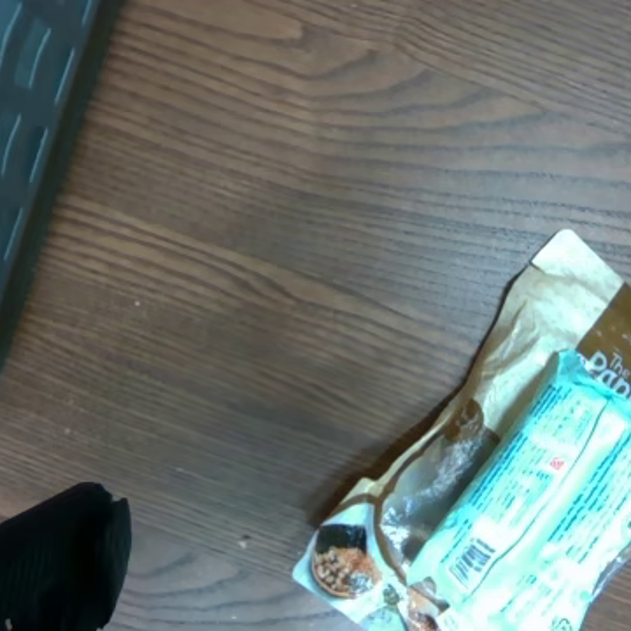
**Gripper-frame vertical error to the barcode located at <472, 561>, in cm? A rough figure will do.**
14 cm down.

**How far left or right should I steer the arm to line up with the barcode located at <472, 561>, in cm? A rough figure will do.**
4 cm right.

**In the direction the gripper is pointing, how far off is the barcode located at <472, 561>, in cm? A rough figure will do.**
11 cm.

